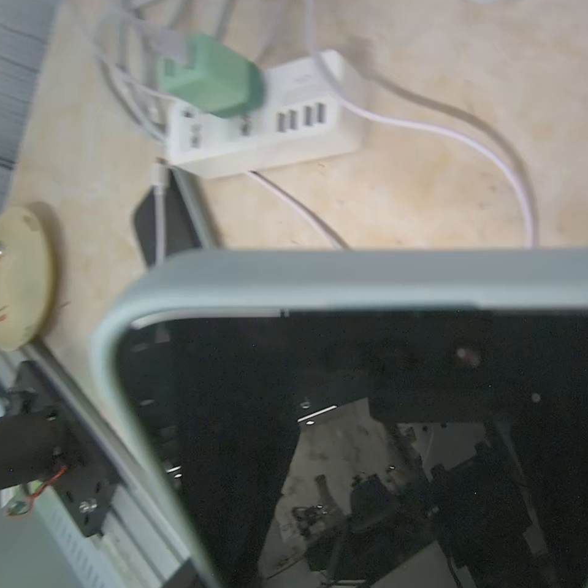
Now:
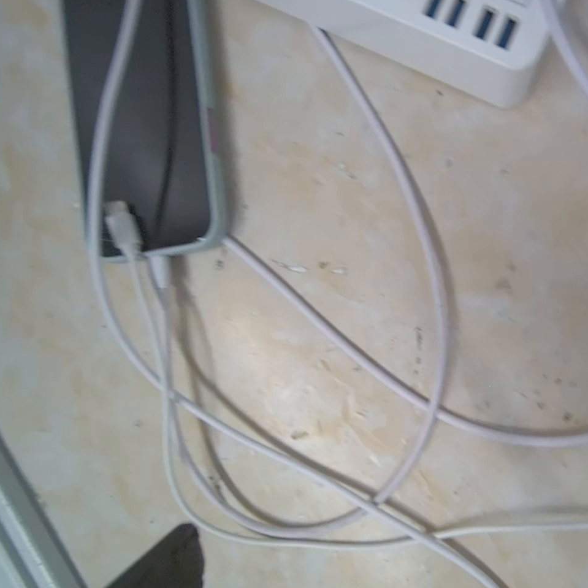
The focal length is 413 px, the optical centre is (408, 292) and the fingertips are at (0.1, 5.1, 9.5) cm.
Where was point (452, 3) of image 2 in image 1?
[290, 116]
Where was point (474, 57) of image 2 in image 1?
[311, 137]
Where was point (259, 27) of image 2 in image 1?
[224, 190]
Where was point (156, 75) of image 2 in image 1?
[182, 246]
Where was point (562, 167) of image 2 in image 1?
[402, 163]
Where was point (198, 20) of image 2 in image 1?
[193, 206]
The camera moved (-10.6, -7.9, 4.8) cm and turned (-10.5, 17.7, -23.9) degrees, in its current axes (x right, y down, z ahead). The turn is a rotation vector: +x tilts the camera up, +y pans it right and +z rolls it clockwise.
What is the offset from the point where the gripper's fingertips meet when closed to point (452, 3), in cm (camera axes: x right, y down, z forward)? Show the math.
In image 1: (290, 116)
Lens distortion: small
With the camera's turn undone = (290, 116) rotated by (10.5, -17.7, 23.9) degrees = (240, -85)
Parallax in x = 240 - 452 = -212 px
Pixels from centre = 240 - 408 = -168 px
Depth = (focal length * move right - pixels from centre * move ahead) / parallax = (413 * (-10.6) - (-168) * 4.8) / (-212) = (-4377.8 - (-806.4)) / (-212) = -3571.4 / (-212) = 16.8 cm
Right of the camera ≈ 1.8 cm
Down from the camera ≈ -11.0 cm
Offset = (right, down, depth) - fingertips = (1.8, -11.0, 16.8) - (0.1, 5.1, 9.5) = (1.7, -16.1, 7.3) cm
Between the fingers? no
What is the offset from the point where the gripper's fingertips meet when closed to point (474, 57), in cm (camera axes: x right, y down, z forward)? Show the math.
In image 1: (311, 137)
Lens distortion: small
With the camera's turn undone = (311, 137) rotated by (10.5, -17.7, 23.9) degrees = (256, -42)
Parallax in x = 256 - 474 = -218 px
Pixels from centre = 256 - 408 = -152 px
Depth = (focal length * move right - pixels from centre * move ahead) / parallax = (413 * (-10.6) - (-152) * 4.8) / (-218) = (-4377.8 - (-729.6)) / (-218) = -3648.2 / (-218) = 16.7 cm
Right of the camera ≈ 2.7 cm
Down from the camera ≈ -8.9 cm
Offset = (right, down, depth) - fingertips = (2.7, -8.9, 16.7) - (0.1, 5.1, 9.5) = (2.6, -14.0, 7.2) cm
Between the fingers? no
